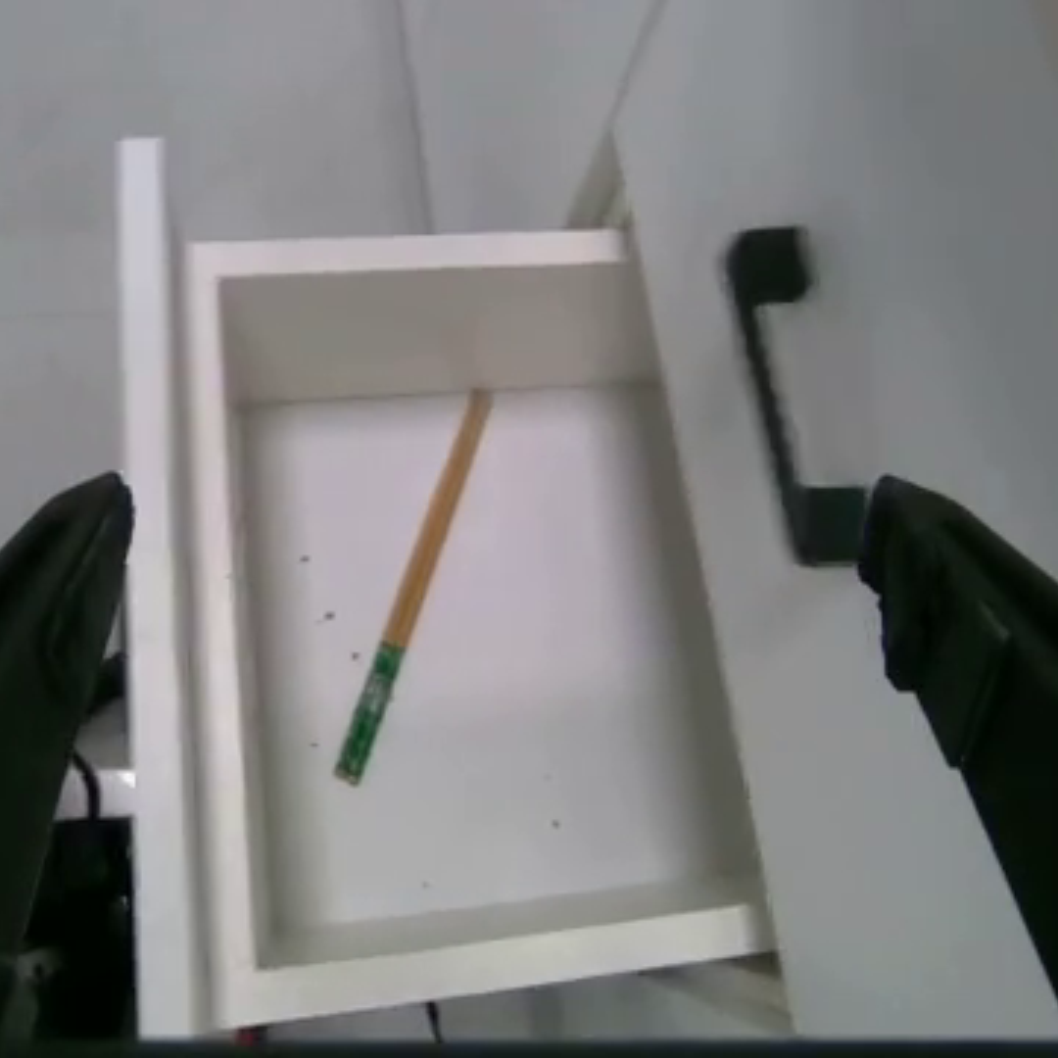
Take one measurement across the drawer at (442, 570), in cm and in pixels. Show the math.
Physical span: about 31.6 cm
Opposite edges: (431, 235), (456, 996)
Span in the image = sqrt((456 - 431)^2 + (996 - 235)^2) = 761 px
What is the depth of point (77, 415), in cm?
87.7
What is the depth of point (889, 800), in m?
0.27
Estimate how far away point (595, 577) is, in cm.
52.6
